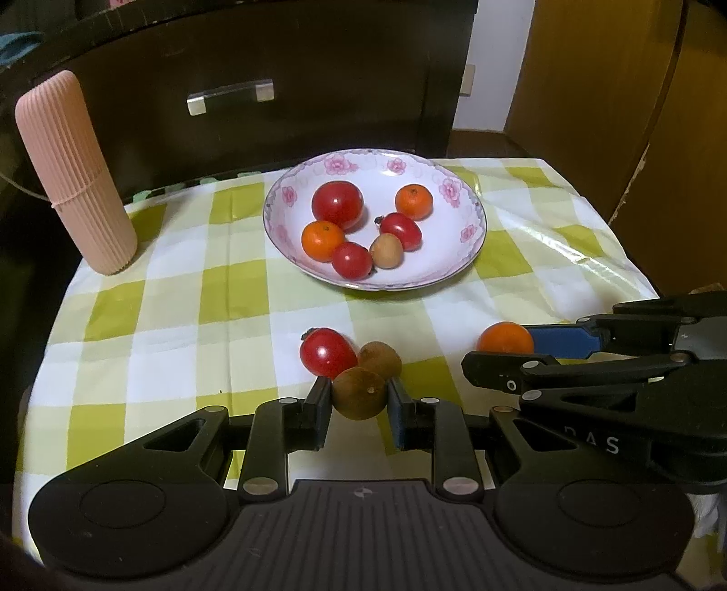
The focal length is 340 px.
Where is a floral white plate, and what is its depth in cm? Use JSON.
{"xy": [459, 267], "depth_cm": 22.9}
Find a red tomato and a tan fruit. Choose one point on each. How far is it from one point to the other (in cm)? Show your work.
Red tomato: pixel (327, 352), depth ≈ 19.8 cm
Tan fruit: pixel (387, 251), depth ≈ 24.5 cm
Gap across the image ≈ 7.8 cm
Depth gap = 24.5 - 19.8 = 4.7 cm
Total distance = √(gap across the image² + depth gap²) = √(7.8² + 4.7²) = 9.1 cm
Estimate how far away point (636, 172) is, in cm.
49.0
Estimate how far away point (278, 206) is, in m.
0.27
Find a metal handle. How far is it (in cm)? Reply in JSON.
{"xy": [230, 96], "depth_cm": 27.7}
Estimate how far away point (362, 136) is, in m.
0.38
